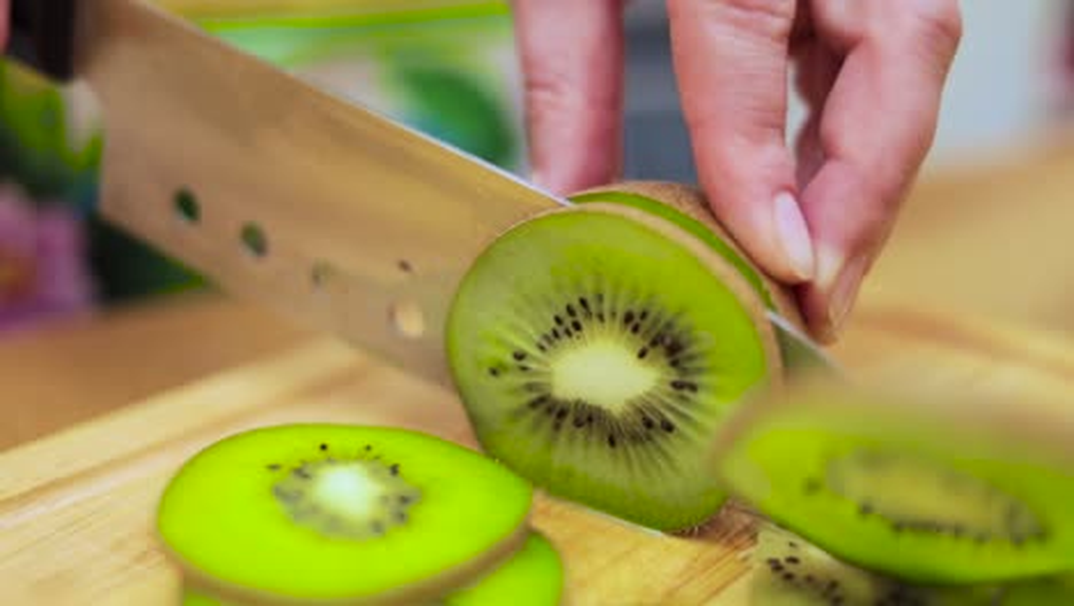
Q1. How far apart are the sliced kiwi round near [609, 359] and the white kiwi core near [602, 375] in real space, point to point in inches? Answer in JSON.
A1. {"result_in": 0.1}

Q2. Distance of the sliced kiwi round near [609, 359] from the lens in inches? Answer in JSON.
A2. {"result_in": 11.8}

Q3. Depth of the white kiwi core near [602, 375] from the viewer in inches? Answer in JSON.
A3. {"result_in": 11.8}

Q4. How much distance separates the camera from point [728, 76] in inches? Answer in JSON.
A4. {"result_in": 12.0}

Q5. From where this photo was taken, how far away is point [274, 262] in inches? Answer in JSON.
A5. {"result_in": 13.4}

